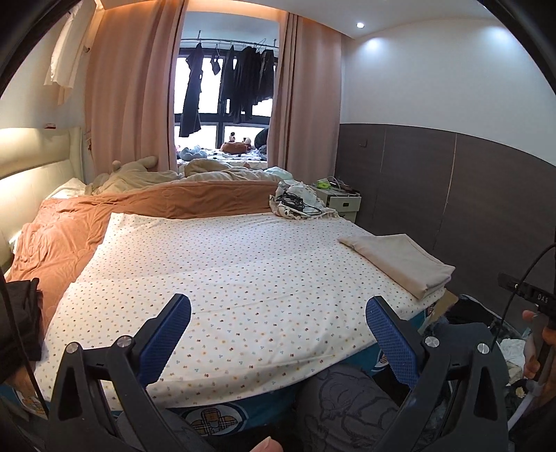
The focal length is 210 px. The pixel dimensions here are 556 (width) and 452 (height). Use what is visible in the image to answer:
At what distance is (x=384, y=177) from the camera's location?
1630 millimetres

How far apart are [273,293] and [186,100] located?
203.8 cm

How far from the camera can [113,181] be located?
38.94 inches

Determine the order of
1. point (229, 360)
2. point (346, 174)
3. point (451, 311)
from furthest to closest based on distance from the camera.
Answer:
point (346, 174), point (451, 311), point (229, 360)

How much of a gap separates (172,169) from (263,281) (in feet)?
4.713

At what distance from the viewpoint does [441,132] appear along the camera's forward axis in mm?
1048

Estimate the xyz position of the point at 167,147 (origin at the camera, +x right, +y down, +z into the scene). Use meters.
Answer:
(-0.867, -0.713, 1.445)

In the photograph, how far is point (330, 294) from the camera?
0.496 meters

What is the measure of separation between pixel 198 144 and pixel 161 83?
3.696ft

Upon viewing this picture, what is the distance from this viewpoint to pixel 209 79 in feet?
5.975

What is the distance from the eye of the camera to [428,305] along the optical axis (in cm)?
47.1

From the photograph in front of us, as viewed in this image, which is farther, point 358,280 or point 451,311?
point 451,311

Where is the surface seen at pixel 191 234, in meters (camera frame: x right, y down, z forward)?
(-0.328, -0.009, 0.794)

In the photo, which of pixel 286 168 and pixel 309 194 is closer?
pixel 309 194

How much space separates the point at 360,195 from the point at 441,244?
93.9cm

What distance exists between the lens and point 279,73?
153.9cm

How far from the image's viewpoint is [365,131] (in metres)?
1.727
